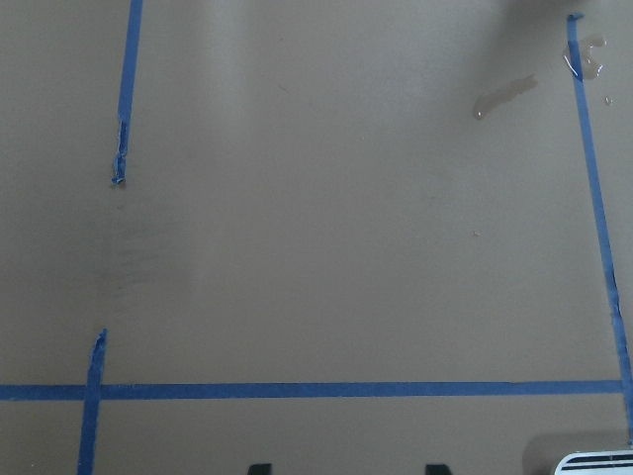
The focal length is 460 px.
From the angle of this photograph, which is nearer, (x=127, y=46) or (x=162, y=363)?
(x=162, y=363)

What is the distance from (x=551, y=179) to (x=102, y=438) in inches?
15.83

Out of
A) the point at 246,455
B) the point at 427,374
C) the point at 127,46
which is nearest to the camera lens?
the point at 246,455

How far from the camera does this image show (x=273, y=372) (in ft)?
1.077

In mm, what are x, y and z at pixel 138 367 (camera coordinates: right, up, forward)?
(-122, -88, 316)

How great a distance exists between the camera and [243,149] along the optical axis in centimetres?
36.5

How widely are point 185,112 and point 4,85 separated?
0.446 feet

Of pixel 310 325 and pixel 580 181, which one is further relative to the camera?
pixel 580 181

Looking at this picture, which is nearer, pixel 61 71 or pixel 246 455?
pixel 246 455

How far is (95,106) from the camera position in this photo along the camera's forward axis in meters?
0.355

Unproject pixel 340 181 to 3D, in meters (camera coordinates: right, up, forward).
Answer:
(0.019, 0.047, 0.370)

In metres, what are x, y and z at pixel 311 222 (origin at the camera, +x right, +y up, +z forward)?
(-0.005, 0.014, 0.359)

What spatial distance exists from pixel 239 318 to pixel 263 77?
0.198 meters

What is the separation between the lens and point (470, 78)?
1.349 ft

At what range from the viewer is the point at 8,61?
35.3cm

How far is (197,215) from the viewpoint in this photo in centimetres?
34.7

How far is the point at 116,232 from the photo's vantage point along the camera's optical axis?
1.100 feet

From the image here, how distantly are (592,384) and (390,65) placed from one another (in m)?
0.309

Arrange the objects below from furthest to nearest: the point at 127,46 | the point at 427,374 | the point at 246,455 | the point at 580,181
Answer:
1. the point at 580,181
2. the point at 127,46
3. the point at 427,374
4. the point at 246,455

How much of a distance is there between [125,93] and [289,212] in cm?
15.9

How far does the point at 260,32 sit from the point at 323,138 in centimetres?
10.9

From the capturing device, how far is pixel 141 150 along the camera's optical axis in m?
0.352

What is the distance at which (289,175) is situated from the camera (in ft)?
1.197
